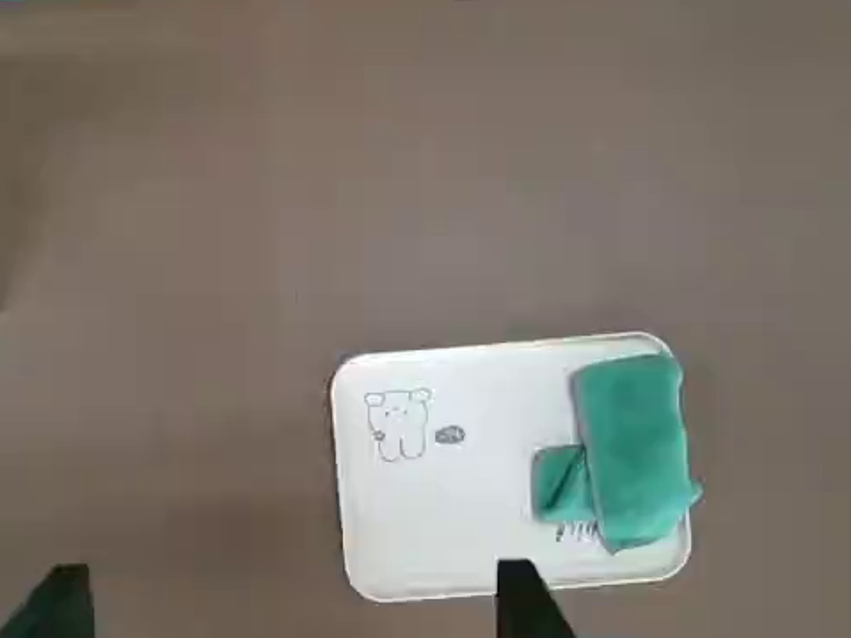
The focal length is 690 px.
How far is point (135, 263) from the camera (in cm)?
63.2
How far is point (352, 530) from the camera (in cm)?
61.7
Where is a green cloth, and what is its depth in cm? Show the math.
Position in the image: (626, 480)
Edge pixels: (596, 365), (625, 547)
Size in pixels = sqrt((625 - 596)^2 + (547 - 365)^2) = 184 px
Real size: about 16.1 cm
Depth = focal length * real size / size in pixels = 690 * 16.1 / 184 = 60.4 cm
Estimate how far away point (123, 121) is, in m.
0.637
